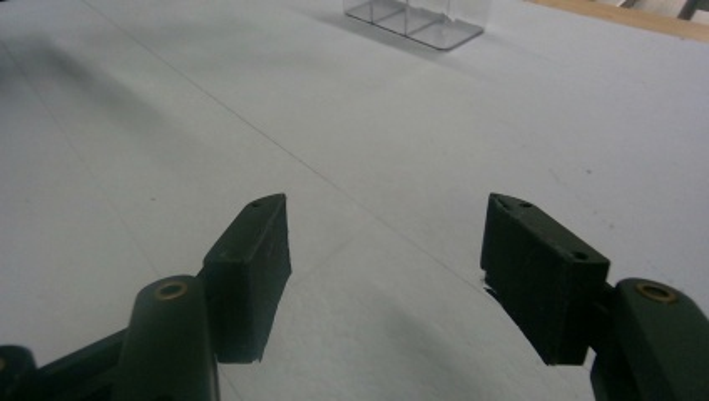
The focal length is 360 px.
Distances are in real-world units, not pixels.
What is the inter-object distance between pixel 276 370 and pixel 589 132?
0.212 meters

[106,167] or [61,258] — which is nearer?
[61,258]

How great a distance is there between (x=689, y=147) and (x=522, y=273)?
7.66 inches

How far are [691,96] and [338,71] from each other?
23.5 centimetres

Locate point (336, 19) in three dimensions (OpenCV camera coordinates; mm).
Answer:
(-16, -173, 346)

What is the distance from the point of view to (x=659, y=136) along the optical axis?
208 millimetres

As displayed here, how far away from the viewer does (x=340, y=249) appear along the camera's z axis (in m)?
0.167

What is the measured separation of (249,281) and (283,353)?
80 mm

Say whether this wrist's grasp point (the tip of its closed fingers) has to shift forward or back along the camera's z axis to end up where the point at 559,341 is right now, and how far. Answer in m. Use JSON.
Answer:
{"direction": "back", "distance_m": 0.041}

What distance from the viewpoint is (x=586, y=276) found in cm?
6.8

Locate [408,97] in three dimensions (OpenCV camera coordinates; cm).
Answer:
(3.7, -7.0, 24.8)

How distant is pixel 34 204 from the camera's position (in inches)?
7.82

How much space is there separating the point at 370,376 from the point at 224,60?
0.894 ft

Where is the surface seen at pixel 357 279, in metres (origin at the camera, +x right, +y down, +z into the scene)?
(0.001, 0.034, 0.156)

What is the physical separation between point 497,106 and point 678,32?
24.4 cm

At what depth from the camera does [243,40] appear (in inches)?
12.84

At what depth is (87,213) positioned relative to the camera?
192 millimetres

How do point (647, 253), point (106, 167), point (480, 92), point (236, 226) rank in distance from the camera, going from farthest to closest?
point (480, 92) > point (106, 167) > point (647, 253) > point (236, 226)

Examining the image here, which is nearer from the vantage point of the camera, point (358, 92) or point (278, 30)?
point (358, 92)

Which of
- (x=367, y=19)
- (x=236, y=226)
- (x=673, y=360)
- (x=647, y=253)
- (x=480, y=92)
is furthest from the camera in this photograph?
(x=367, y=19)

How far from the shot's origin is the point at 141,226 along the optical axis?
0.602ft

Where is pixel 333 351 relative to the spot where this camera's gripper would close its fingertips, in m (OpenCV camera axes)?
(-0.016, 0.050, 0.023)

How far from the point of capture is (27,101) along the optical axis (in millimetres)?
277

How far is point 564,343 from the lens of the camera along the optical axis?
71mm

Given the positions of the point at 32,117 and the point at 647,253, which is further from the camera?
the point at 32,117

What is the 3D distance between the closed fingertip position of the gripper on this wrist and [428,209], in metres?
0.073

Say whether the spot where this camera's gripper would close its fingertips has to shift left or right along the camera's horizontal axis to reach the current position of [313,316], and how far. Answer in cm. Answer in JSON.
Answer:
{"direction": "left", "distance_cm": 2.5}
